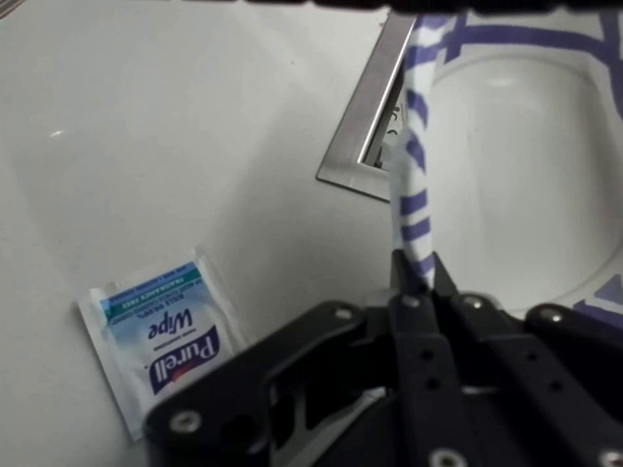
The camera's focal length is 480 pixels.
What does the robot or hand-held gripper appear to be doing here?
It seems to be handling a white item with purple markings above a white surface.
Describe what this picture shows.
A black gripper is at a white and purple item over a glossy white surface, with a small wipe packet lying to the left and a metal-framed opening near the top.
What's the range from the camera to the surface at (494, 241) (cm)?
18.9 cm
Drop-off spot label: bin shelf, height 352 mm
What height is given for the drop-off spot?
The height given is 352 mm.
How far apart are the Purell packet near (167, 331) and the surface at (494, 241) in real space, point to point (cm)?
13.3 cm
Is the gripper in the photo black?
Yes, the gripper is black.
